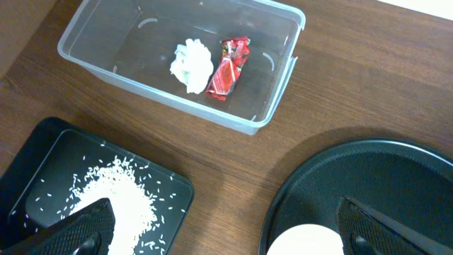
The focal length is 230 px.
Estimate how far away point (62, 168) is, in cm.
36.9
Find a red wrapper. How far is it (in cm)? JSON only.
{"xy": [228, 67], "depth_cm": 37.2}
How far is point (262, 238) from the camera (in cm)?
32.7
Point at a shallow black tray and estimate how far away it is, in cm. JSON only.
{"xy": [42, 156], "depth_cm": 37.2}
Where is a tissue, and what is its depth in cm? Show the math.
Location: (191, 64)
Opposite edges: (177, 78), (210, 51)
Apparent size = √((210 − 177)² + (78 − 51)²) = 43 px
Physical size ≈ 6.9 cm
Distance from the camera = focal length × physical size / apparent size = 230 × 6.9 / 43 = 36.9 cm
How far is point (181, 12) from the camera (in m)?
0.426
